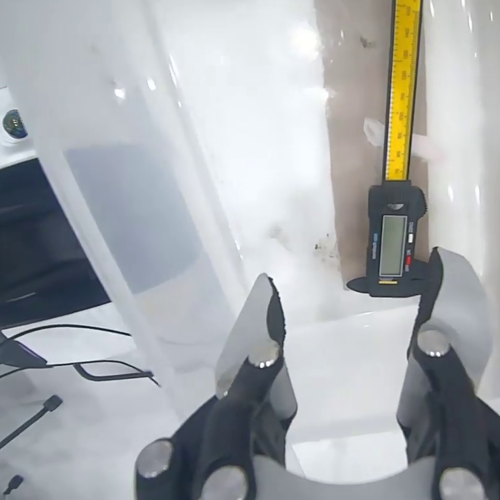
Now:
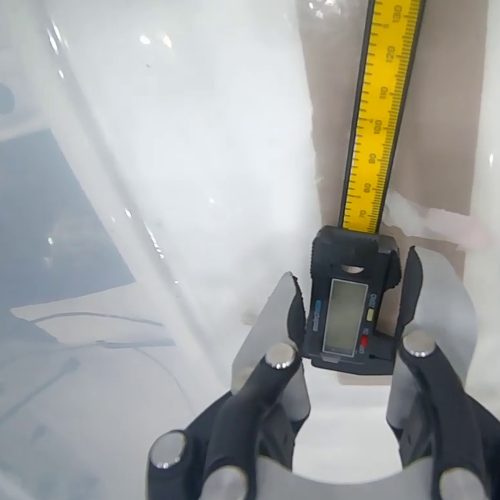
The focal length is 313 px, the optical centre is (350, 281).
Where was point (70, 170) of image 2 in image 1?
[149, 116]
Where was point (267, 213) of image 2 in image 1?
[292, 141]
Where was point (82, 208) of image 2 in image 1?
[153, 146]
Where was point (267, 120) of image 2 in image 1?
[294, 75]
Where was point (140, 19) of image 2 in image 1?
[216, 12]
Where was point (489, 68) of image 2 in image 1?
[428, 39]
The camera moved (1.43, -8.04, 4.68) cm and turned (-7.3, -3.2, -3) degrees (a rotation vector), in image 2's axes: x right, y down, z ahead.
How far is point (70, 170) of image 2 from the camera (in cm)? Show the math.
Match in image 1: (149, 116)
Lens distortion: too large to triangulate
Depth ~ 12.5 cm
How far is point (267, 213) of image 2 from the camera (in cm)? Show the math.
Match in image 1: (292, 141)
Lens distortion: small
With the camera's turn undone = (292, 141) rotated by (7.3, 3.2, 3) degrees = (315, 89)
Shift in y = 89 - 213 = -124 px
Pixels from centre = 89 - 281 = -192 px
Depth = (focal length * move down - pixels from centre * move ahead) / shift = (313 * (-8.04) - (-192) * 4.68) / (-124) = (-2516.52 - (-898.56)) / (-124) = -1617.96 / (-124) = 13.0 cm
